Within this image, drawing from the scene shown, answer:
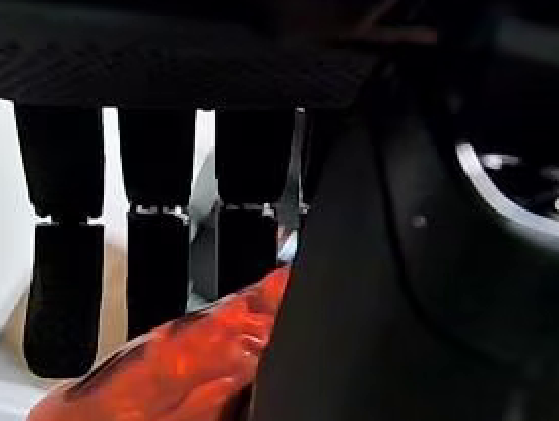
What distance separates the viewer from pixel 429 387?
0.234 ft

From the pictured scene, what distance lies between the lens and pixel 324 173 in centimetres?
7.7

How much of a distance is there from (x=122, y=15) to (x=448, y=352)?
4.9cm

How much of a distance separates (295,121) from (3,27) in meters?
0.080

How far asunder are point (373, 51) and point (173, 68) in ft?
0.079

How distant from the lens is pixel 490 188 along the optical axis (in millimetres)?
62

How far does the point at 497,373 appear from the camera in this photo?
0.226ft

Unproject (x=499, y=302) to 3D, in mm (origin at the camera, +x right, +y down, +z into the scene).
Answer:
(22, 10, 65)

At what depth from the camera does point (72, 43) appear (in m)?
0.068

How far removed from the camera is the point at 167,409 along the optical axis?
13.2 centimetres

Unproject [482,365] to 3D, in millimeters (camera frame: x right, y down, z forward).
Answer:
(22, 17, 69)

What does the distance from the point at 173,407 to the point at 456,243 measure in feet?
0.295

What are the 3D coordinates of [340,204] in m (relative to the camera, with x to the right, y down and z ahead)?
(0.007, -0.001, 0.073)

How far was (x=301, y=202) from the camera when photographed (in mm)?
154

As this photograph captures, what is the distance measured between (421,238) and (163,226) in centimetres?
8.9

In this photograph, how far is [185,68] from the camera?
76 millimetres

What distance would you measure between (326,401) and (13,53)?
0.187 feet

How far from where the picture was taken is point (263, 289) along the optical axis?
0.143m
